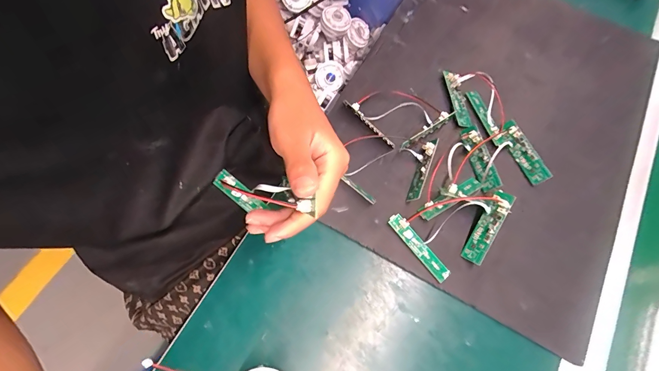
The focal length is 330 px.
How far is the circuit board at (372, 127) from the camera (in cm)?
39.8
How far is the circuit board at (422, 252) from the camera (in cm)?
35.6
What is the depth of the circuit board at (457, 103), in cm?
41.9
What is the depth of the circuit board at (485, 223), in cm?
34.7
